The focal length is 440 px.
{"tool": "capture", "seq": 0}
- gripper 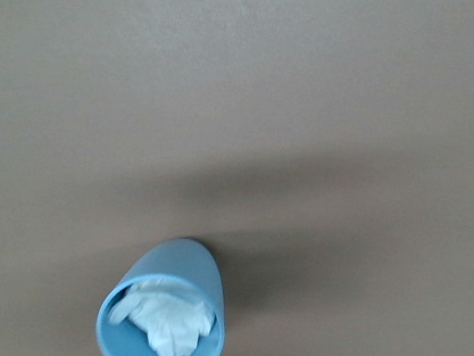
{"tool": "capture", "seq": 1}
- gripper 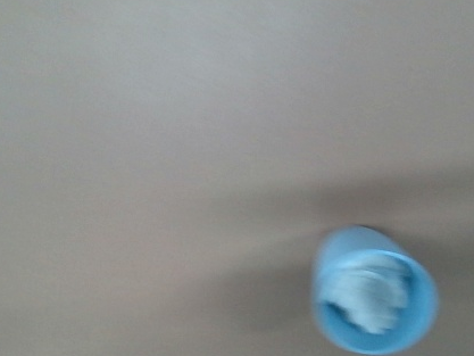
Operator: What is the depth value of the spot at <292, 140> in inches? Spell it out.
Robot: Fifteen inches.
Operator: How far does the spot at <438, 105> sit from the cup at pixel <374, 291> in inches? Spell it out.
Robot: Six inches.
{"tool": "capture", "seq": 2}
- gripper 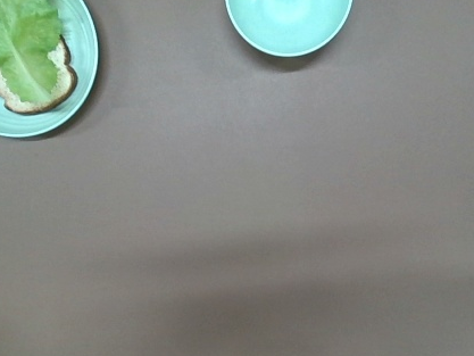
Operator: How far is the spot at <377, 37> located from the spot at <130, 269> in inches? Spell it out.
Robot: Sixteen inches.
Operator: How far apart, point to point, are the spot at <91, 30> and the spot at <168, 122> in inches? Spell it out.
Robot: Five inches.
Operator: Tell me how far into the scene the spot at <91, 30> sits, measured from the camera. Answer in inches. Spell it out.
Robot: Twenty inches.
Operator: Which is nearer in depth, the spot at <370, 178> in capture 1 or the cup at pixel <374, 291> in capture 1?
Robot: The cup at pixel <374, 291> in capture 1.
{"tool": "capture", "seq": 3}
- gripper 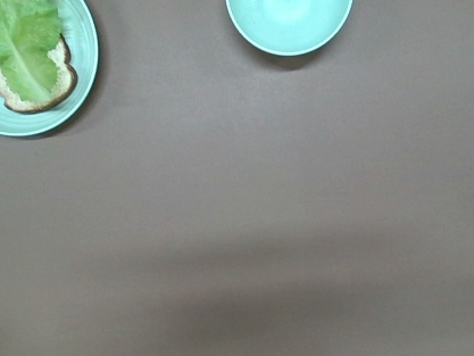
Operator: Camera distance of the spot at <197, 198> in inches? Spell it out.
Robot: Twenty-one inches.
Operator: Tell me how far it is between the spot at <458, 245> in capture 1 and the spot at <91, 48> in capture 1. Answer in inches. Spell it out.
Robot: Fourteen inches.
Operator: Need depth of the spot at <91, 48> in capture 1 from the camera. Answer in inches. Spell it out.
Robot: Fifteen inches.
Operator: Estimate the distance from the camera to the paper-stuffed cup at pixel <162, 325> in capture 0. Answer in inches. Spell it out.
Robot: Twelve inches.
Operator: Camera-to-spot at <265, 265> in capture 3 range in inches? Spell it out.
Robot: Twenty-two inches.
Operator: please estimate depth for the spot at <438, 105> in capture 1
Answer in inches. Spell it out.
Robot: Fourteen inches.
